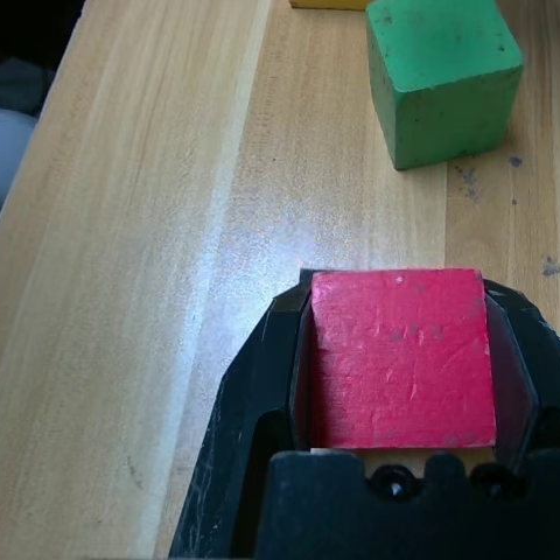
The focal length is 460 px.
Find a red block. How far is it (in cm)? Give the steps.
Position in the image: (404, 361)
Edges: (400, 271), (404, 448)
Apparent size = √((404 − 400)² + (448 − 271)²) = 177 px
Physical size ≈ 4.0 cm
Distance from the camera = focal length × physical size ÷ apparent size = 460 × 4.0 ÷ 177 = 10.4 cm
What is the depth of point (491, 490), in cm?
6.1
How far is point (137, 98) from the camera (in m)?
0.194
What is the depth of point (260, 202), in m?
0.171
